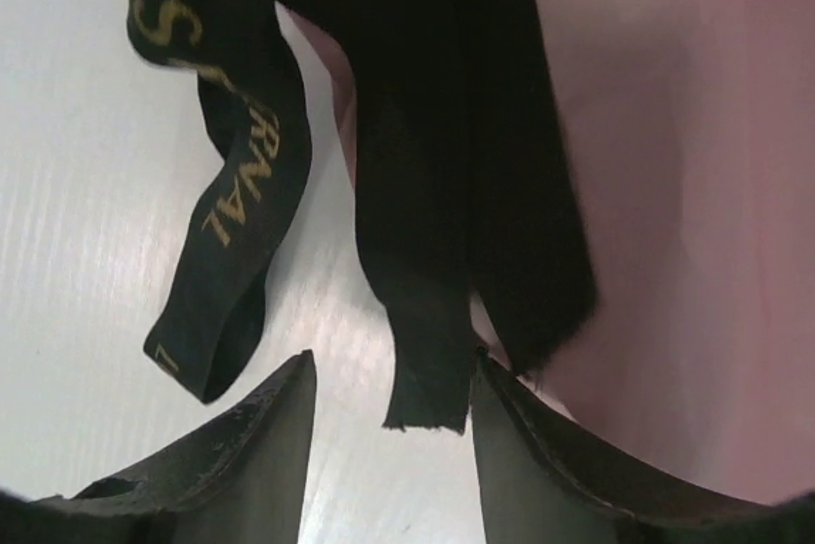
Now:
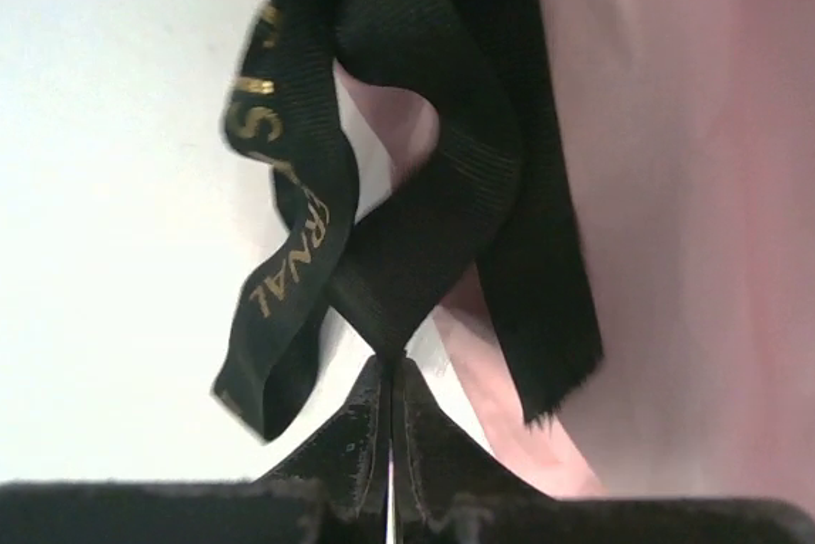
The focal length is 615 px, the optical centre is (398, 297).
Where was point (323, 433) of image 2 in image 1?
on the gripper
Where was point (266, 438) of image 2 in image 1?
[204, 400]
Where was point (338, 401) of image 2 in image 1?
[281, 355]
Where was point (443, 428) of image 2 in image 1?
on the gripper
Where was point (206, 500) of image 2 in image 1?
on the gripper
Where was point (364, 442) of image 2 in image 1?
on the gripper
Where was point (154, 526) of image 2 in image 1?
on the gripper
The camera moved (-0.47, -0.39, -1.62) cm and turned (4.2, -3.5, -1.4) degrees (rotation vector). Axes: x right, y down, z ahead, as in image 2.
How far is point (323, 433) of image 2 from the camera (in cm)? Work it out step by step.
In image 1: it moves with the camera, so can't triangulate
Depth by eye ≈ 9.5 cm
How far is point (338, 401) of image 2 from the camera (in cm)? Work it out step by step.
In image 1: (281, 355)
Lens distortion: small
Corrected for the turn = (281, 355) rotated by (-4.2, 3.5, 1.4) degrees = (317, 398)
Disparity in x = 317 − 338 = -21 px
Pixels from centre = 317 − 398 = -81 px
Depth = (focal length × move right − pixels from centre × move ahead) / disparity = (615 × (-0.47) − (-81) × (-1.62)) / (-21) = (-289.05 − 131.22) / (-21) = -420.27 / (-21) = 20.0 cm
